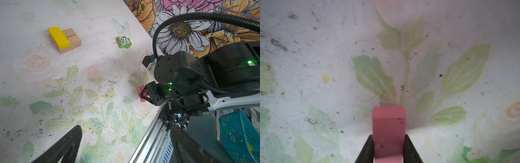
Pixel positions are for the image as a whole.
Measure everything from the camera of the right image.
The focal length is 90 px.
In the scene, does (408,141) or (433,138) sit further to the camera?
(433,138)

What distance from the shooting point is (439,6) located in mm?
75

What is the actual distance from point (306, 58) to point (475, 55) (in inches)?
5.94

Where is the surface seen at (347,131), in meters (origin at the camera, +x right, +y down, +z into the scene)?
(-0.049, 0.054, 0.105)

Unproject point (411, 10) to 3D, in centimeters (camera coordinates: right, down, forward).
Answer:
(1.7, -5.1, 7.5)

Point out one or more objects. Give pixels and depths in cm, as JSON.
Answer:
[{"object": "pink slab", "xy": [389, 128], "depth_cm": 7.6}]

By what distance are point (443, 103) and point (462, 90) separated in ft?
0.069

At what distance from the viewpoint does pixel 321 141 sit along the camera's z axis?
0.108 meters

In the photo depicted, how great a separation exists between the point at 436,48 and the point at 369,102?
78 millimetres

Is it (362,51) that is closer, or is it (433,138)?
(362,51)

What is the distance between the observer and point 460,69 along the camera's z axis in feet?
0.290

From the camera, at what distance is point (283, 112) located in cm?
9.6

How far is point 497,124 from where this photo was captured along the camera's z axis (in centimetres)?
10.6

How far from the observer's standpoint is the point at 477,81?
0.092m

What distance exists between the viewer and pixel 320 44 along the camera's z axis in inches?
3.14

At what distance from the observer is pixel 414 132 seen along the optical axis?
107mm

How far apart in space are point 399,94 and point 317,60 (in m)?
0.081

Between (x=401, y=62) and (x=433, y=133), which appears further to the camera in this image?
(x=433, y=133)
